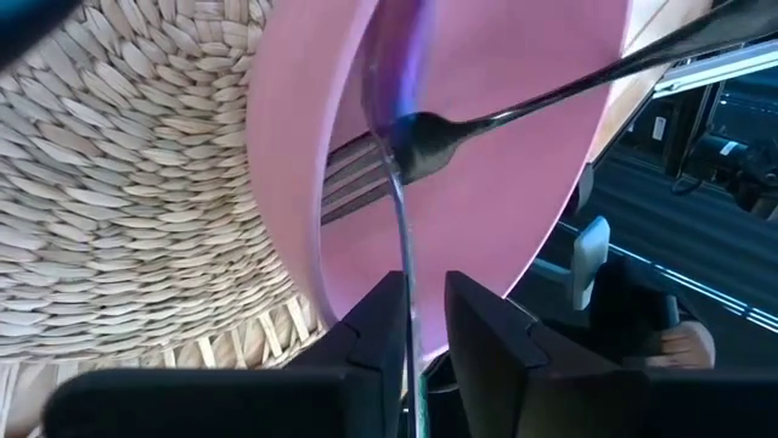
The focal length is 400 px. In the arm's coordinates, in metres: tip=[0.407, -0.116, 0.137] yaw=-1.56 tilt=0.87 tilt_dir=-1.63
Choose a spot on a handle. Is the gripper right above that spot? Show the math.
Handle: at (26, 31)
Going straight down, the gripper lands at: (259, 219)
Error right in the picture ~ -0.055 m
Error up in the picture ~ 0.067 m
Picture right, in the arm's axes = (cos(yaw), sin(yaw)) = (cos(-1.56), sin(-1.56)) = (0.011, -1.000)
Picture up, in the arm's axes = (-sin(yaw), cos(yaw)) = (1.000, 0.011)
Move = error right * picture right + error up * picture up = -0.055 * (0.011, -1.000) + 0.067 * (1.000, 0.011) = (0.066, 0.056) m
New position = tip + move = (0.407, -0.116) + (0.066, 0.056) = (0.473, -0.060) m
Length of the move = sqrt(0.066**2 + 0.056**2) = 0.087 m
Lined up (within 0.02 m)? 0.087 >= 0.02, so no
